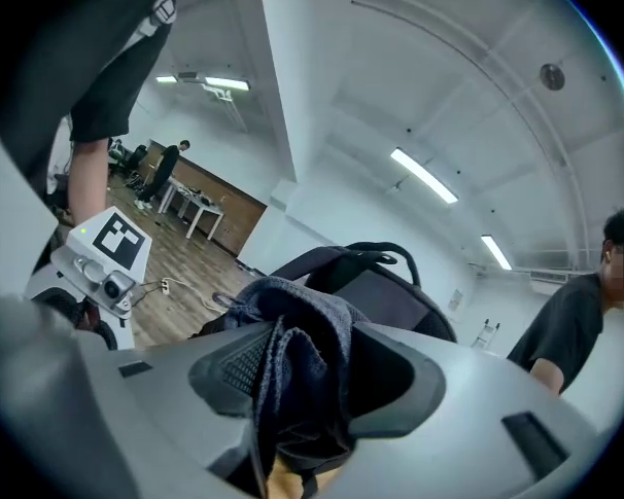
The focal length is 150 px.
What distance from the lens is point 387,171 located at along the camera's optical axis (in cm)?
280.3

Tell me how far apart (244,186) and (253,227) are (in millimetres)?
982

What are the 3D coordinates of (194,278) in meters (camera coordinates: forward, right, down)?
(1.741, -1.541, 0.383)

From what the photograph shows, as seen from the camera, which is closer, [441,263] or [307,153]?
[307,153]

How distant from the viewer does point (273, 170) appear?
10.522 feet

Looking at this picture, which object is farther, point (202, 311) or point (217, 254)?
point (217, 254)

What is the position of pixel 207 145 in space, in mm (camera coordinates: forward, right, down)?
(3135, -2727, -2696)

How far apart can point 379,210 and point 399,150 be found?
5.395 feet

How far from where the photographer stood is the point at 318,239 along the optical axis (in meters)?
3.335

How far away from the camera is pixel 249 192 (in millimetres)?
3255

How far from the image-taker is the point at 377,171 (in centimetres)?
296.9

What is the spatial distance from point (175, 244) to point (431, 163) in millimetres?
4523

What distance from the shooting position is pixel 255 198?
128.64 inches

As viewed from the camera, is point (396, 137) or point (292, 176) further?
point (292, 176)

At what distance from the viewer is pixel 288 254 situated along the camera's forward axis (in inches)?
132.12

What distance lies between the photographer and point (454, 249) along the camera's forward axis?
3.259 m

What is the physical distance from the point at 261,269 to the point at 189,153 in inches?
146.98
